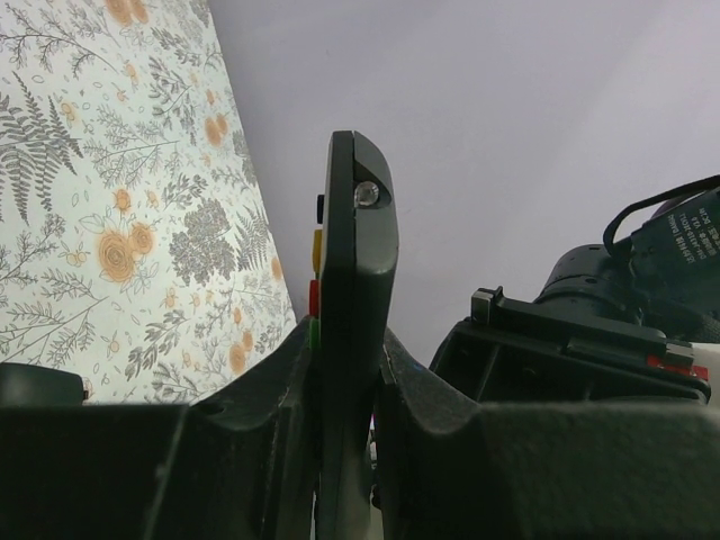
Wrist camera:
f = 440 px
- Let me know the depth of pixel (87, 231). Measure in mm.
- 350 mm
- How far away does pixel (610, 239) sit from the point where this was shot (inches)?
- 10.4 in
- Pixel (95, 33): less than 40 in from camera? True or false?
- True
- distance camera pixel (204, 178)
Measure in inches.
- 21.7 in
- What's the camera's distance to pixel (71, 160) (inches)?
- 13.6 in
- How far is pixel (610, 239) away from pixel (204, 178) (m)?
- 0.456 m
